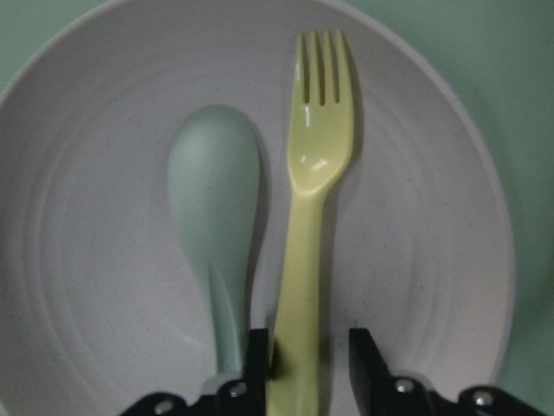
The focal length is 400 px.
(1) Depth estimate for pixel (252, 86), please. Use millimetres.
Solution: 152 millimetres
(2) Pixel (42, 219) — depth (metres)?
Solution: 0.164 metres
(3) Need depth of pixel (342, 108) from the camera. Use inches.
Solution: 5.7 inches
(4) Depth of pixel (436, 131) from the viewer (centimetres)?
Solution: 13.0 centimetres
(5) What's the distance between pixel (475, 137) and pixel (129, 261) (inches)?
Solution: 5.4 inches
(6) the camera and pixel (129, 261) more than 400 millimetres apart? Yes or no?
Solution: no
